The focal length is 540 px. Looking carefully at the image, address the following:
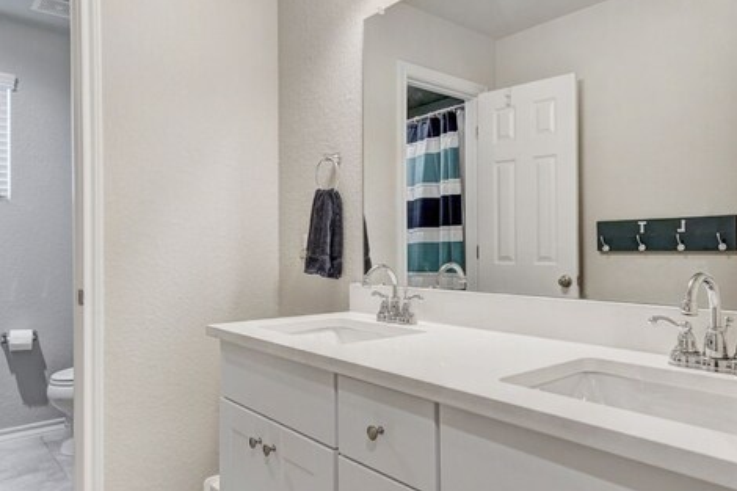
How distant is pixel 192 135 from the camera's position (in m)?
2.27

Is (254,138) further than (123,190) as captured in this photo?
Yes

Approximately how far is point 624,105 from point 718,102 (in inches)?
8.5

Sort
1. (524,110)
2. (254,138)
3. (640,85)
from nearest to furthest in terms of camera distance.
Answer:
(640,85)
(524,110)
(254,138)

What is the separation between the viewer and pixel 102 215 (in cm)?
203

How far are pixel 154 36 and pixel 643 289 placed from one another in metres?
1.98

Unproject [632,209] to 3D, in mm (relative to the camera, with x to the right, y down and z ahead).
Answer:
(653, -89, 1307)

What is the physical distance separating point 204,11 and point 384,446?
1979mm

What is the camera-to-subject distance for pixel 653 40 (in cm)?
128

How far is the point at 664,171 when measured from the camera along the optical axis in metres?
1.25

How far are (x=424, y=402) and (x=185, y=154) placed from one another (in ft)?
5.39

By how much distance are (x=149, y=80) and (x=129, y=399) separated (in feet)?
4.05

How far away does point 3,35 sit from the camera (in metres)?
3.18

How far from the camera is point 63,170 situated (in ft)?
11.1

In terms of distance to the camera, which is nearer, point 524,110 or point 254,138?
point 524,110

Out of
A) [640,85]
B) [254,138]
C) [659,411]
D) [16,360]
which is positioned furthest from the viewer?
[16,360]

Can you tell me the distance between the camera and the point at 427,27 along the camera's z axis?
6.14 ft

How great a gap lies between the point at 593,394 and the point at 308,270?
4.25 ft

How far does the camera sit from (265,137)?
249cm

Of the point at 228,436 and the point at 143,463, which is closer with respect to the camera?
the point at 228,436

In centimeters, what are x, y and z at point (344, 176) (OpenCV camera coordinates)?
(-10, -28, 218)

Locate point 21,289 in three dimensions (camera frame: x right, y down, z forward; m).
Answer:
(-2.02, 0.26, 3.22)

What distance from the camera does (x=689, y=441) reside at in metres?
0.66
